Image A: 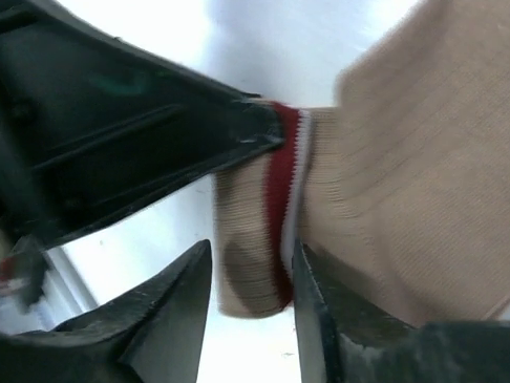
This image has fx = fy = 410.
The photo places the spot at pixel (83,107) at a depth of 13 centimetres.
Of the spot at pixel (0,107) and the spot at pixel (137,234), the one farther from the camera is the spot at pixel (137,234).
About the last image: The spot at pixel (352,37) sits 14 centimetres from the camera.
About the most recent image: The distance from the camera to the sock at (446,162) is 12 centimetres.
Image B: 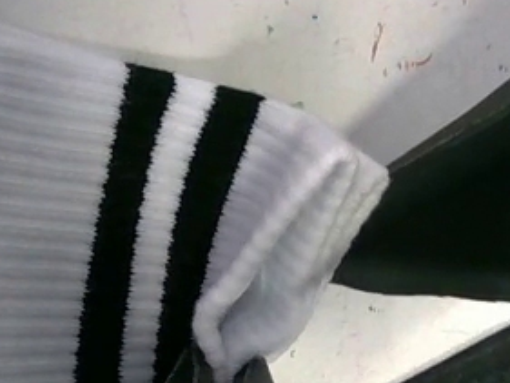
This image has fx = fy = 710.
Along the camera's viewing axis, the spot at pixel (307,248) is 14 centimetres out.
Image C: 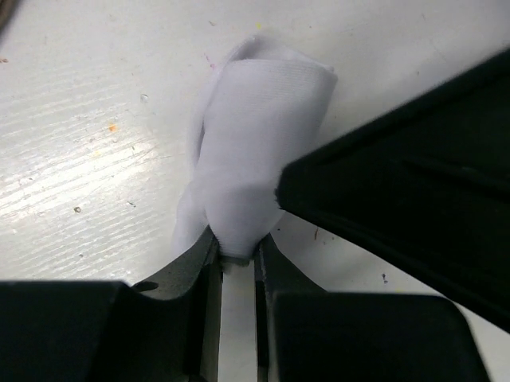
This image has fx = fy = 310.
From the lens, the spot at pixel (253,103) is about 11 centimetres away.
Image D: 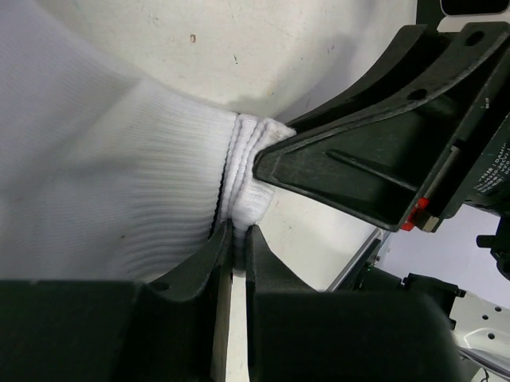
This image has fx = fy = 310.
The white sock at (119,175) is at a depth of 11 centimetres.
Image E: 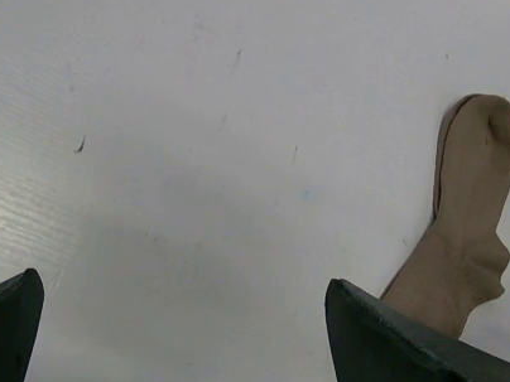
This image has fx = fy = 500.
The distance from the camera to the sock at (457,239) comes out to 45 centimetres.
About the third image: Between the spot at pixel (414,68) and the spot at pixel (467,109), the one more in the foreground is the spot at pixel (467,109).
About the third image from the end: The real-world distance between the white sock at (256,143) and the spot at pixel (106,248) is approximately 10 centimetres.
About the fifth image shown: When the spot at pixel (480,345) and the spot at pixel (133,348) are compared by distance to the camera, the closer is the spot at pixel (133,348).
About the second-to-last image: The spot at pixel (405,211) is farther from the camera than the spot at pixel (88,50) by 6 centimetres.
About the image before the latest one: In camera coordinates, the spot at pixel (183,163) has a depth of 13 centimetres.
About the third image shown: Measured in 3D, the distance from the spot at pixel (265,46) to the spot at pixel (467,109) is 12 centimetres.
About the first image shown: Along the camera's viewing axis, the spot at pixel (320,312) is 8 centimetres out.
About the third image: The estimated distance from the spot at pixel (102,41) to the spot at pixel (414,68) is 16 centimetres.
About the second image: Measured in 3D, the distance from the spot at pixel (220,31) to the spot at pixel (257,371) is 7 centimetres.
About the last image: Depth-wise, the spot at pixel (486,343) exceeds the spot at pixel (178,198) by 11 centimetres.
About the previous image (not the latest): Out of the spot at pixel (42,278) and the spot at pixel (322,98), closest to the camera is the spot at pixel (42,278).
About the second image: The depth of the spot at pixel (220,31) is 14 centimetres.
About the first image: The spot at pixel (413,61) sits 13 centimetres from the camera.
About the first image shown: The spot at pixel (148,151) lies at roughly 14 centimetres from the camera.
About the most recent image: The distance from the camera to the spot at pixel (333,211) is 40 centimetres.
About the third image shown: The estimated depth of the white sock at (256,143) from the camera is 11 centimetres.
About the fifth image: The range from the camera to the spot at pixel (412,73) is 47 centimetres.
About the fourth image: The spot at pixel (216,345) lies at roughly 8 centimetres from the camera.
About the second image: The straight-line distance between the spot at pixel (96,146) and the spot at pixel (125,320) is 3 centimetres.
